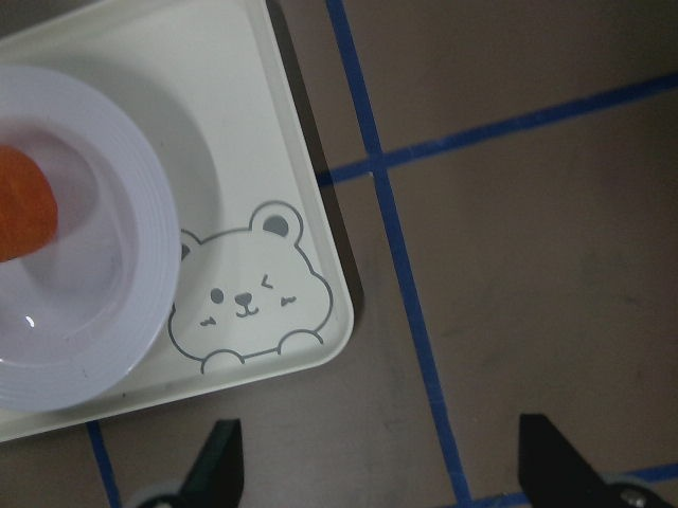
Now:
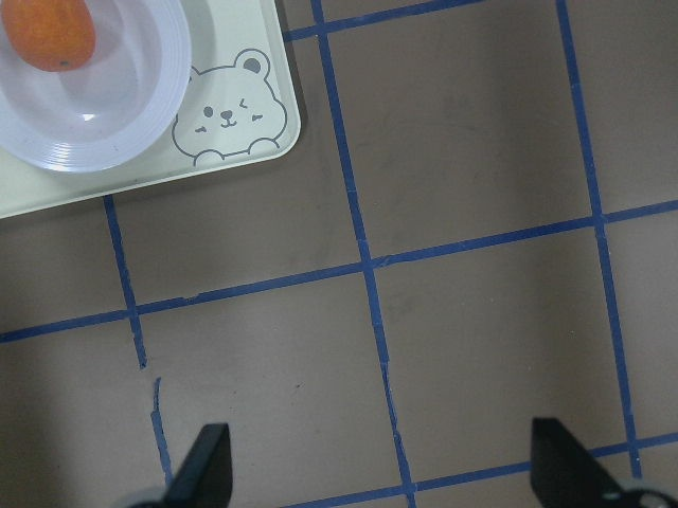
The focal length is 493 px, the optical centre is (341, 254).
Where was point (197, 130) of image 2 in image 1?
[203, 323]
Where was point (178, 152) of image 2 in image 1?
[179, 355]
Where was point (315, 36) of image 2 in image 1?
[368, 174]
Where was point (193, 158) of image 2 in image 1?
[200, 362]
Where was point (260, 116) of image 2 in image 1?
[292, 299]
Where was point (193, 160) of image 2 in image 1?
[200, 365]
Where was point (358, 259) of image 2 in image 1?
[452, 501]
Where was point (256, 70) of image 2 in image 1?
[283, 232]
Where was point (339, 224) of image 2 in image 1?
[421, 451]
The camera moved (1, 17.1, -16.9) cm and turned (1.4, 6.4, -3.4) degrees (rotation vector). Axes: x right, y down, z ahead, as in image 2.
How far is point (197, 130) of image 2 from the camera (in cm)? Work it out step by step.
Same point in image 1: (203, 323)
Lens distortion: small
Without the rotation = (203, 323) rotated by (-1.4, -6.4, 3.4) degrees = (136, 328)
Parallax in y = 328 - 130 = 198 px
Pixels from centre = 328 - 254 = 74 px
Depth = (focal length * move down - pixels from centre * move ahead) / parallax = (493 * 17.1 - 74 * (-16.9)) / 198 = (8430.3 - (-1250.6)) / 198 = 9680.9 / 198 = 48.9 cm
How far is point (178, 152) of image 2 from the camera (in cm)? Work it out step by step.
Same point in image 1: (179, 355)
Lens distortion: small
Without the rotation = (179, 355) rotated by (-1.4, -6.4, 3.4) degrees = (108, 361)
Parallax in y = 361 - 152 = 209 px
Pixels from centre = 361 - 254 = 107 px
Depth = (focal length * move down - pixels from centre * move ahead) / parallax = (493 * 17.1 - 107 * (-16.9)) / 209 = (8430.3 - (-1808.3)) / 209 = 10238.6 / 209 = 49.0 cm
